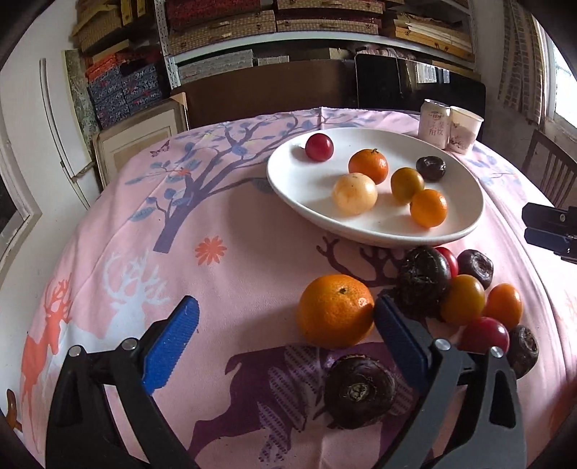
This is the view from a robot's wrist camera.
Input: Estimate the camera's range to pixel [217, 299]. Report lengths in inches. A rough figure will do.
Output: 6in
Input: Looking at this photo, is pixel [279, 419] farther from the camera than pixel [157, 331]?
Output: yes
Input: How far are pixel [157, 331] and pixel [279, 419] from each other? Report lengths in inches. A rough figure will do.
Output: 3in
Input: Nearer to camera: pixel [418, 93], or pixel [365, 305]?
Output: pixel [365, 305]
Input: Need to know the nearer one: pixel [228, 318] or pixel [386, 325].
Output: pixel [386, 325]
